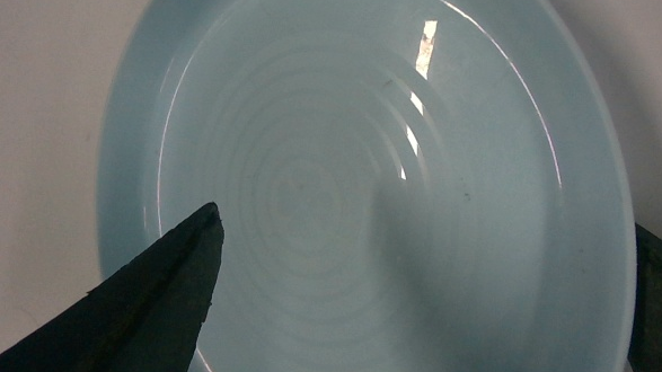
- Euclidean distance to the tray at 372,168 from fingertips (meters): 0.026
